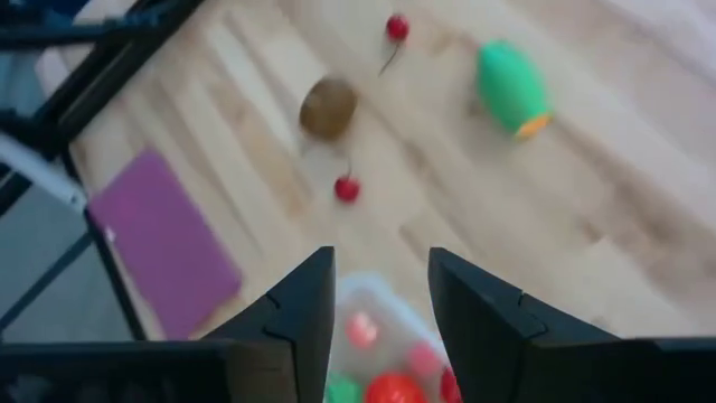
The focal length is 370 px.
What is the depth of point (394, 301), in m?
0.356
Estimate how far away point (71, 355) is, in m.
0.034
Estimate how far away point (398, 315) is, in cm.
35.2
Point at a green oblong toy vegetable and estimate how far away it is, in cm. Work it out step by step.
Pixel: (510, 84)
Endpoints: (481, 48), (541, 128)
Apparent span = sqrt((541 - 481)^2 + (128 - 48)^2) = 100 px
Actual span ≈ 8.9 cm
Depth = focal length * actual span / apparent span = 370 * 8.9 / 100 = 32.9 cm
